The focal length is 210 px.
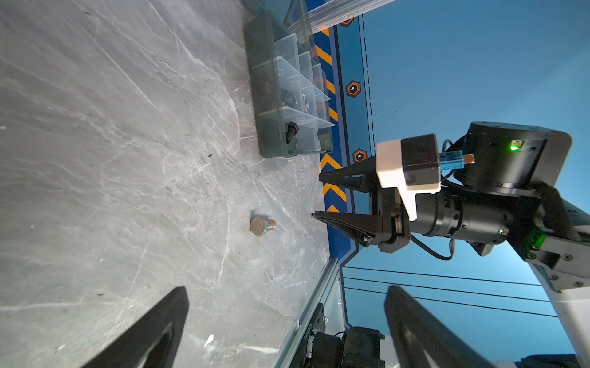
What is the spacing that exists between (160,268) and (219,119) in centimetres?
16.4

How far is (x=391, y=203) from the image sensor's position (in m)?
0.234

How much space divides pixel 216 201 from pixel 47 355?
0.153 metres

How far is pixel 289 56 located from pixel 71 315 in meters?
0.386

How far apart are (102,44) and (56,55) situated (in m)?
0.032

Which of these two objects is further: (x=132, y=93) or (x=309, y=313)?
(x=309, y=313)

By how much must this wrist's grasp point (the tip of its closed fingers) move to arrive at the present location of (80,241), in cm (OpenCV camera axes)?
(-13.5, -1.3, 4.1)

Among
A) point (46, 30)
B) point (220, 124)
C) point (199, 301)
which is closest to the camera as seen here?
point (46, 30)

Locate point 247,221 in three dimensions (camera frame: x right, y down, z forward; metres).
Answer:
(-0.057, 0.054, 0.293)

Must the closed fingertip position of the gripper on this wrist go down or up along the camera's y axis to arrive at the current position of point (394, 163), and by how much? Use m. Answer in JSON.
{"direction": "up", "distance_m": 0.064}

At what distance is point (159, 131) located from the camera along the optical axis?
0.615 feet

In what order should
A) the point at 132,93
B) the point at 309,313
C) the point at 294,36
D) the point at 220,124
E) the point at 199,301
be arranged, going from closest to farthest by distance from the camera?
the point at 132,93 → the point at 199,301 → the point at 220,124 → the point at 294,36 → the point at 309,313

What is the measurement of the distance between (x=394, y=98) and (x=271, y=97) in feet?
1.498

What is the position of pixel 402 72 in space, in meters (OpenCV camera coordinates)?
(0.324, -0.287, 0.584)

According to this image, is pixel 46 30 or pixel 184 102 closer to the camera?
pixel 46 30

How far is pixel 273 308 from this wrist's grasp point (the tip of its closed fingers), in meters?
0.283

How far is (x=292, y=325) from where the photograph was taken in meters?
0.390

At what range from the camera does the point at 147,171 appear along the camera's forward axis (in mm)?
176

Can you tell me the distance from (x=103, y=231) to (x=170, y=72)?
14.5cm

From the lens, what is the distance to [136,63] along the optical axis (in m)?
0.174

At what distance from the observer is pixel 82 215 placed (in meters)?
0.137

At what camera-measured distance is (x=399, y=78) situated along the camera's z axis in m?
0.588

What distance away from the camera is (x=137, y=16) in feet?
0.580

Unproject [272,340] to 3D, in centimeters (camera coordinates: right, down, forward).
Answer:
(-2.4, 23.8, 32.8)

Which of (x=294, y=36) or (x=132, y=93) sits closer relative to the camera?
(x=132, y=93)

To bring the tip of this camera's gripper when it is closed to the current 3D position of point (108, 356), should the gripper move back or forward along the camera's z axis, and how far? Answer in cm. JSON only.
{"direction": "back", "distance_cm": 3.6}

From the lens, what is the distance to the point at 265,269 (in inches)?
12.75
